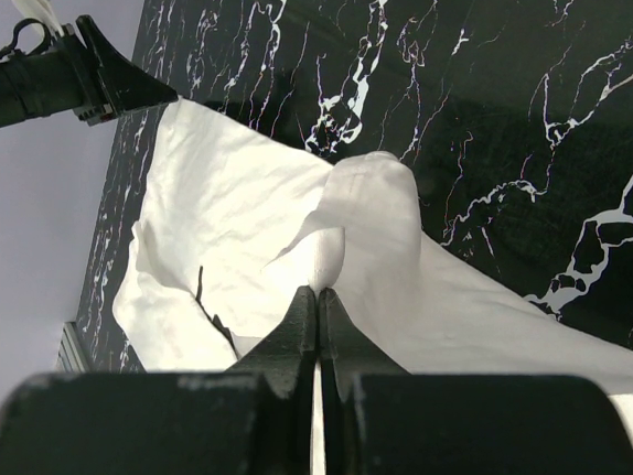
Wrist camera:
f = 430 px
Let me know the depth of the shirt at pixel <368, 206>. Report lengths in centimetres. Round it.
23 centimetres

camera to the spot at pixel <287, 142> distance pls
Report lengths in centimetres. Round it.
39 centimetres

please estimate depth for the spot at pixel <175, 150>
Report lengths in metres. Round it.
0.55 metres

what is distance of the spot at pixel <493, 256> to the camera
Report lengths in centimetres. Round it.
24 centimetres

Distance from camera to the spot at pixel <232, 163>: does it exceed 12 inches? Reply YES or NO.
YES

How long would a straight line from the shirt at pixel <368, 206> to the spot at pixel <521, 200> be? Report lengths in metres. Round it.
0.08 metres

